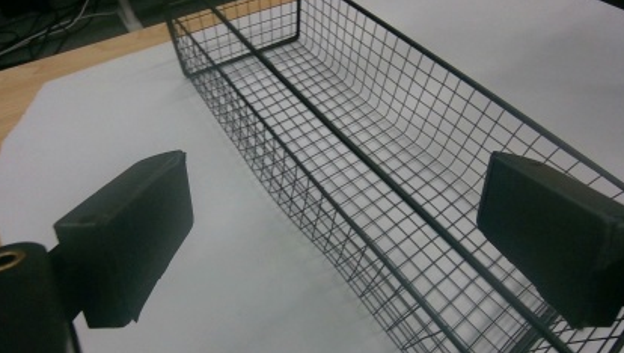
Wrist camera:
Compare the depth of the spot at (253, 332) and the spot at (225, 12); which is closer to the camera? The spot at (253, 332).
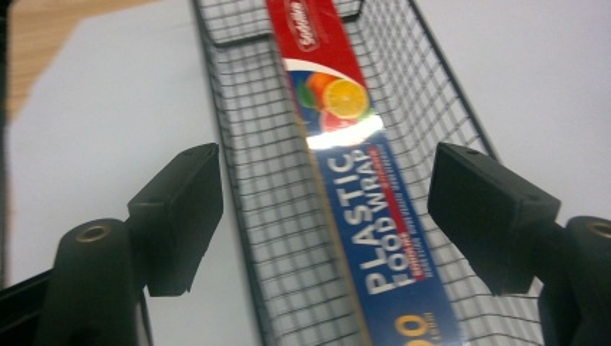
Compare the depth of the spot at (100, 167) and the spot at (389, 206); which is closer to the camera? The spot at (389, 206).
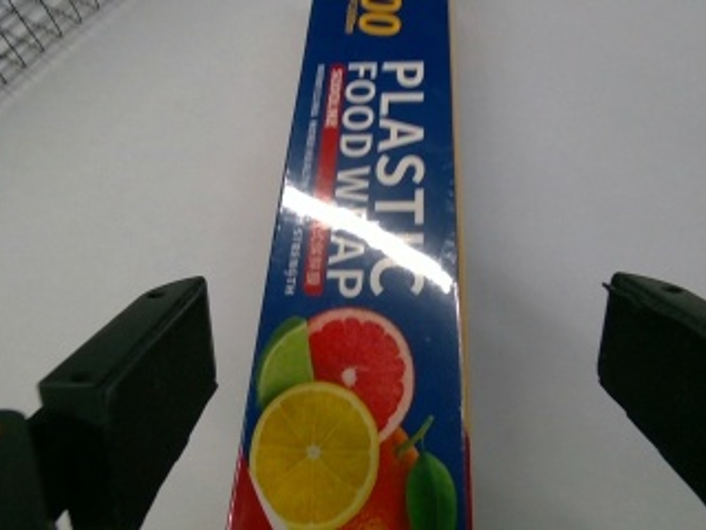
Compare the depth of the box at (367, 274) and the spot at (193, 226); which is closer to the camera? The box at (367, 274).
